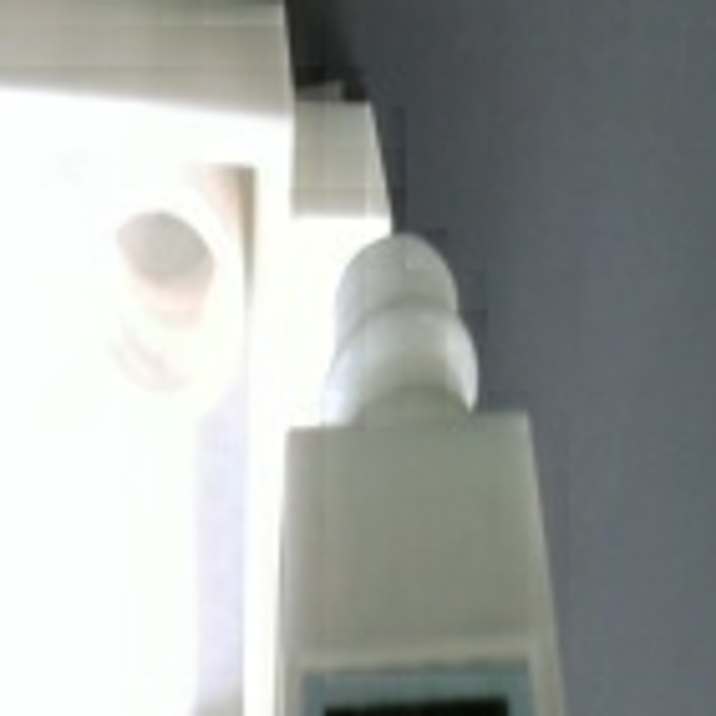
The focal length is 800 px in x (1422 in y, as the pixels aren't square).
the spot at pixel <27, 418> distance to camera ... 0.196 meters
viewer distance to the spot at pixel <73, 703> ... 0.228 meters
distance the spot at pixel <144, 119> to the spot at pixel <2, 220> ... 0.052 meters
